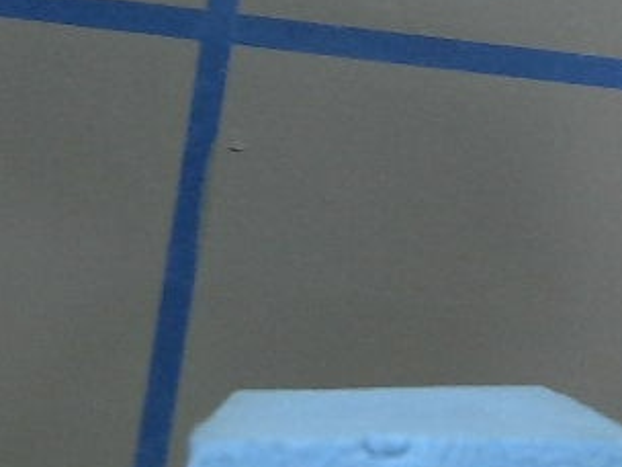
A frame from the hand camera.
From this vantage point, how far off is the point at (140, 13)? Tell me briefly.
The camera sees the point at (140, 13) at a depth of 29.8 cm.

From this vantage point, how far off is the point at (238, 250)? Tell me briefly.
The camera sees the point at (238, 250) at a depth of 30.0 cm.

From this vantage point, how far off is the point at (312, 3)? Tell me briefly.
The camera sees the point at (312, 3) at a depth of 29.9 cm.

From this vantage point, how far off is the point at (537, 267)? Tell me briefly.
The camera sees the point at (537, 267) at a depth of 30.2 cm.

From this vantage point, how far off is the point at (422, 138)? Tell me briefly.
The camera sees the point at (422, 138) at a depth of 30.1 cm.

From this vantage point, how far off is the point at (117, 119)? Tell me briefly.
The camera sees the point at (117, 119) at a depth of 29.8 cm.

